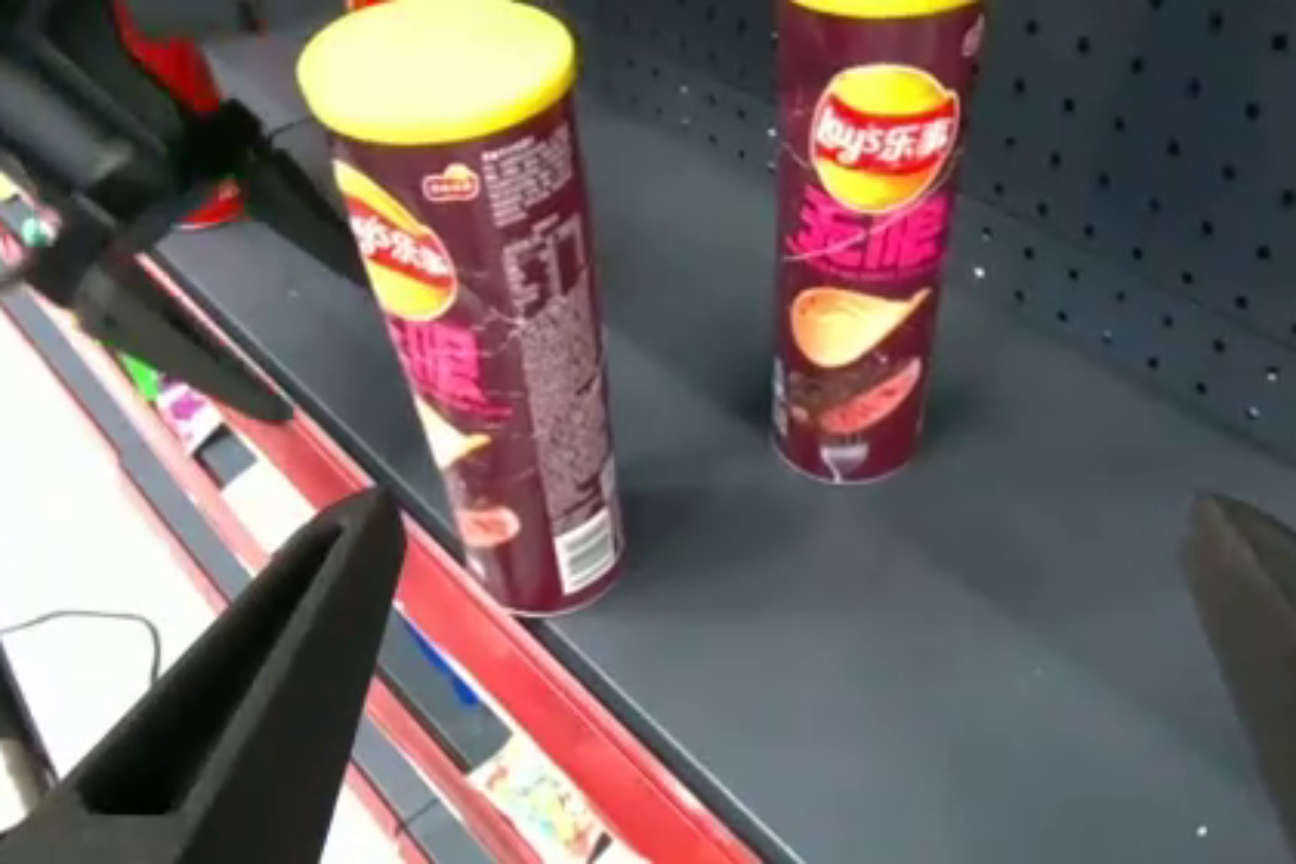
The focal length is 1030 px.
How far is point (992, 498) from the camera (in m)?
0.445
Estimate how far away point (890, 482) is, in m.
0.452
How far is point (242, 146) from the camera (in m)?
0.411
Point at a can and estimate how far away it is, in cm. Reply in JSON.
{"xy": [880, 57], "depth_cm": 30.4}
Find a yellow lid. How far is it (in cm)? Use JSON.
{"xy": [427, 72], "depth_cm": 25.7}
